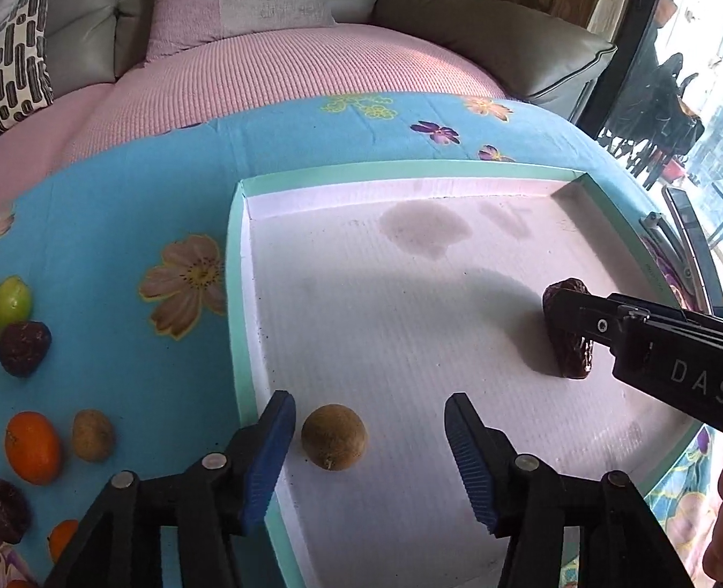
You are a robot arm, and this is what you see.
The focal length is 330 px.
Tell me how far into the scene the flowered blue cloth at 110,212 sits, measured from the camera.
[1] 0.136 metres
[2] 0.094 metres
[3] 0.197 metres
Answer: [3] 0.197 metres
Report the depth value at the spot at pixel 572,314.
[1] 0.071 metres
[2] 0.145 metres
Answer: [2] 0.145 metres
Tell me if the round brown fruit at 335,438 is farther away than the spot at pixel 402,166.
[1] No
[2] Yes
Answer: [1] No
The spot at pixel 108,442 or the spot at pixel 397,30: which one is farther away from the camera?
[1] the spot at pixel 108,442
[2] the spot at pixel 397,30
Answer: [2] the spot at pixel 397,30
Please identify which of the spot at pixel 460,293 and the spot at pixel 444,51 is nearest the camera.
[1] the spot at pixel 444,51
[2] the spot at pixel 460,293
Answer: [2] the spot at pixel 460,293
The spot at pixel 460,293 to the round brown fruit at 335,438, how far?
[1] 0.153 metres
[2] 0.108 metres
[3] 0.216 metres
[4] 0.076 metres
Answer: [2] 0.108 metres
